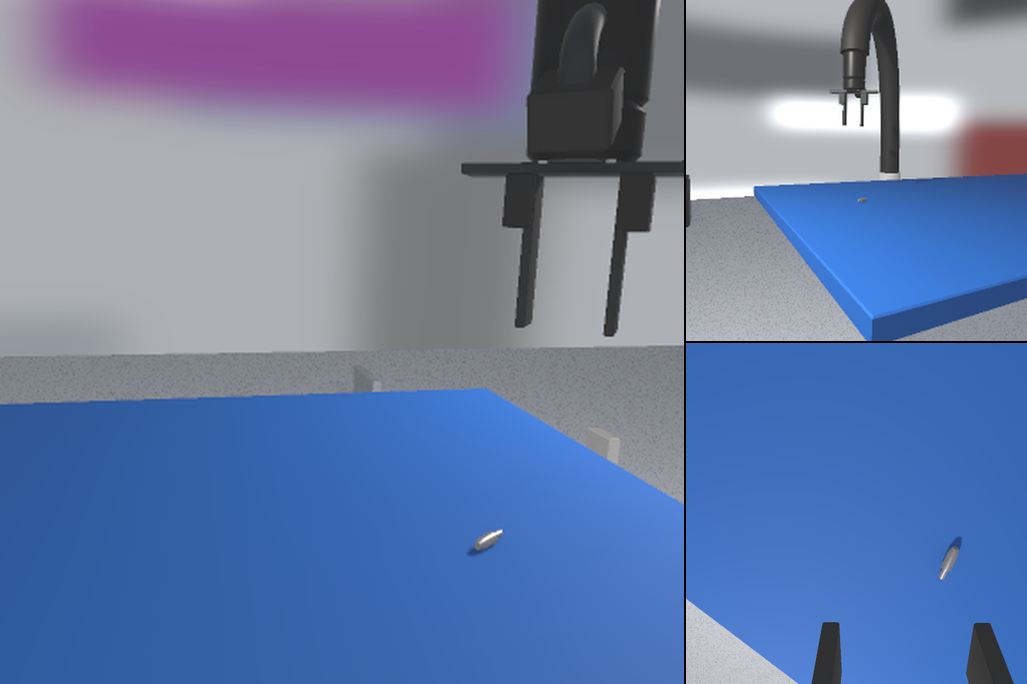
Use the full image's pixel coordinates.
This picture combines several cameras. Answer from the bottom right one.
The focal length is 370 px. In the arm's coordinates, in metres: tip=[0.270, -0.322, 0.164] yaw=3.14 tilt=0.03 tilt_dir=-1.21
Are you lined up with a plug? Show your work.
Plug: pixel (949, 562)
Spot straight below the gripper: (890, 470)
Error right in the image ≈ 0.051 m
Error up in the image ≈ -0.078 m
Image right, in the arm's axes = (cos(yaw), sin(yaw)) = (cos(3.14), sin(3.14)) = (-1.000, 0.002)
Image up, in the arm's axes = (-sin(yaw), cos(yaw)) = (-0.002, -1.000)
Move = error right · image right + error up · image up = 0.051 · (-1.000, 0.002) + (-0.078) · (-0.002, -1.000) = (-0.051, 0.078) m
New position = tip + move = (0.270, -0.322) + (-0.051, 0.078) = (0.219, -0.244) m
Distance to move = √((-0.051)² + 0.078²) = 0.093 m
Lined up (within 0.02 m)? 0.093 ≥ 0.02, so no
